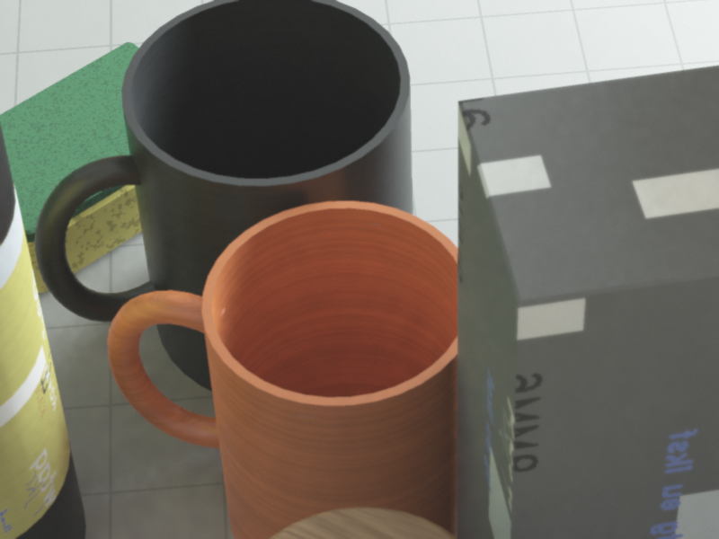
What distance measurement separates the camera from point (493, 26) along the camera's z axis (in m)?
0.843

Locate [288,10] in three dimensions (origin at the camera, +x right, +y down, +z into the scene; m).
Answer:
(-0.024, -0.086, 0.700)

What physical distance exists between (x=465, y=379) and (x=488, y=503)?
3.6cm

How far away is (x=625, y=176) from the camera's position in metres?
0.504

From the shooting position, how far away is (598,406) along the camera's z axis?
51.0 cm

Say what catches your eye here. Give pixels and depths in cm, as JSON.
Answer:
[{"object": "mug", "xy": [321, 337], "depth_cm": 68.0}]

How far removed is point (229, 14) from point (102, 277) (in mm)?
116

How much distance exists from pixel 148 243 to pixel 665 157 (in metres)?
0.235

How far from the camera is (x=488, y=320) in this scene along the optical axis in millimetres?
527

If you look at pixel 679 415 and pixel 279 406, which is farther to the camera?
pixel 279 406

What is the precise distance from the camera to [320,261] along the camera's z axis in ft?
2.145

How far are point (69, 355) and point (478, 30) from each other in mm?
224

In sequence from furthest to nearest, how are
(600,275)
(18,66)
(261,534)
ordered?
(18,66) → (261,534) → (600,275)

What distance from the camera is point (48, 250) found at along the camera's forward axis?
0.675m

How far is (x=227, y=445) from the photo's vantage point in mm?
632

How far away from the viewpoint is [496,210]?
49.7 centimetres

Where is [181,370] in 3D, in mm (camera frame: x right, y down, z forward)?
(-61, 35, 724)

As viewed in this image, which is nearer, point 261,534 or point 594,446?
point 594,446
